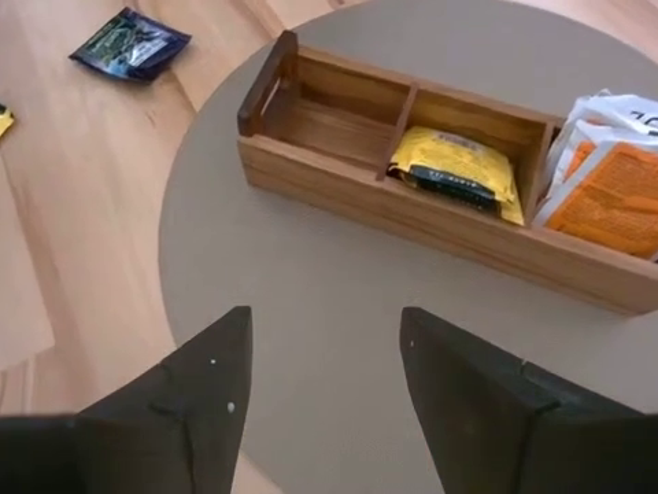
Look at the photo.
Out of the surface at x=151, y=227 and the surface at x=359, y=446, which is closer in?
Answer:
Should be the surface at x=359, y=446.
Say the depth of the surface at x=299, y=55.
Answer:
Approximately 10.5 inches.
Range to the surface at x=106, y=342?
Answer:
That's 9.7 inches.
